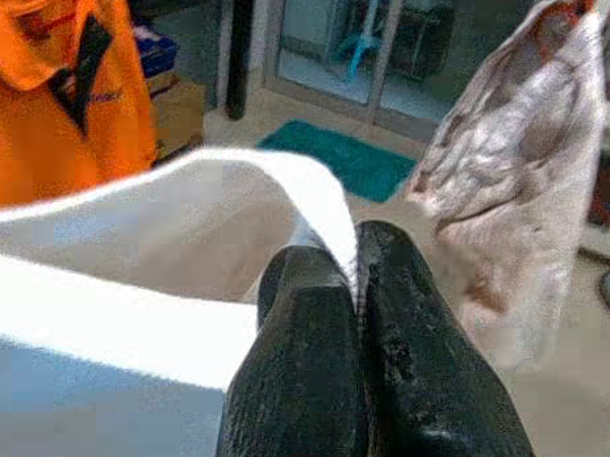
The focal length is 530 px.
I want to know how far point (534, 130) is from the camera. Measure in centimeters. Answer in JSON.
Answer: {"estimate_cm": 61.2}
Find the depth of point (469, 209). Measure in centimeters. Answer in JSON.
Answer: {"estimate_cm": 70.9}
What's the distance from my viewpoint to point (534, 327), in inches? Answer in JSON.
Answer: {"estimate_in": 25.9}
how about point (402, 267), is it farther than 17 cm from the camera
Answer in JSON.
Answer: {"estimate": false}
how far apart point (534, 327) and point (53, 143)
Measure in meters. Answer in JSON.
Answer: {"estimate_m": 0.616}
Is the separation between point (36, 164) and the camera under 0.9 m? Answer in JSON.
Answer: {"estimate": true}
